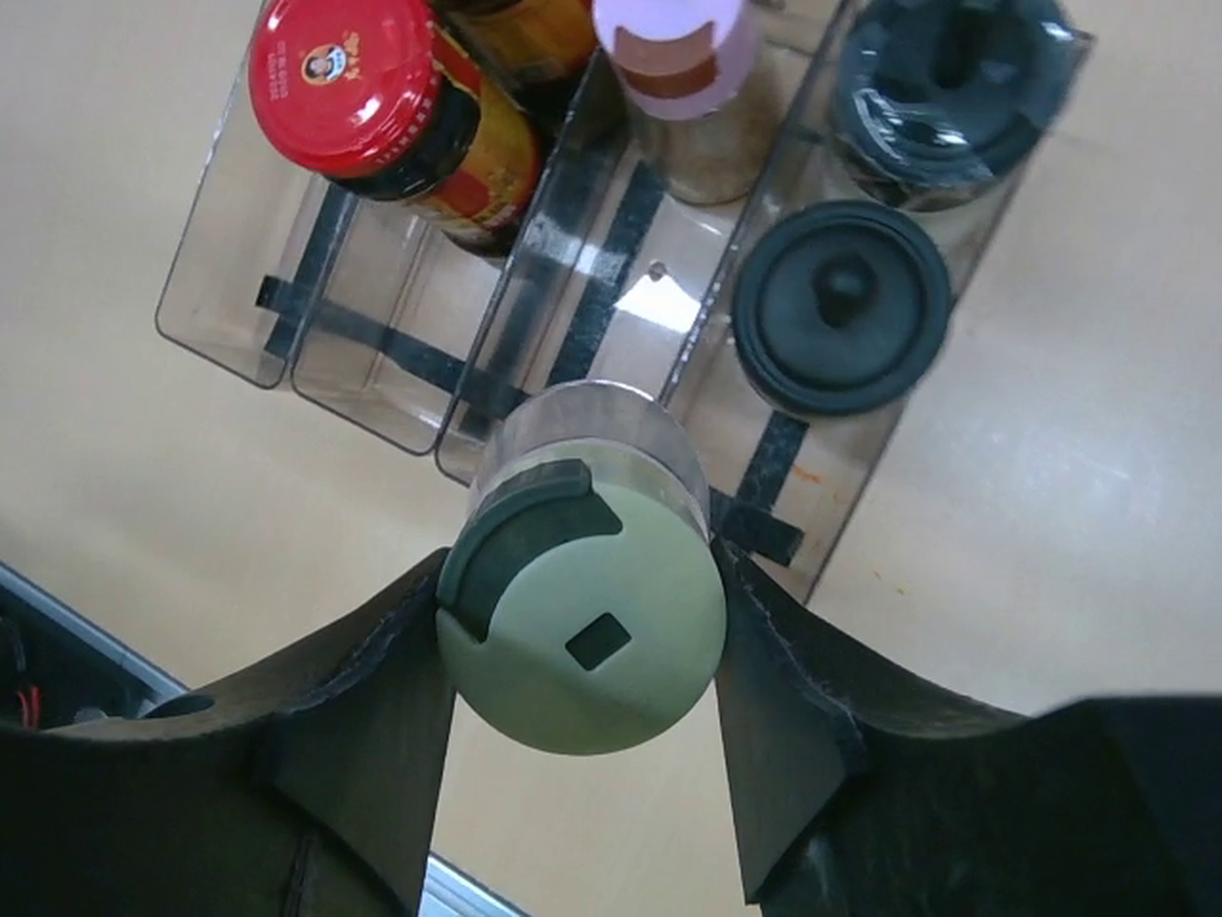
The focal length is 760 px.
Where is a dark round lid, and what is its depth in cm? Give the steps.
Position in the image: (842, 297)
Edge pixels: (733, 326), (950, 290)
Size in the image = √((950 - 733)² + (326 - 290)²) = 220 px
True size ≈ 5.9 cm
Distance from the camera = focal length × true size / size in the image = 760 × 5.9 / 220 = 20.4 cm
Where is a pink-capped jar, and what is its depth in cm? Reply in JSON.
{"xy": [690, 58], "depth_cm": 22.3}
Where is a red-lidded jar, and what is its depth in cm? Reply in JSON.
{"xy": [367, 94], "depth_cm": 22.1}
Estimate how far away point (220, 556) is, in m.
0.41
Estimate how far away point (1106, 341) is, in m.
0.29
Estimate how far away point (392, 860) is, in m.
0.10
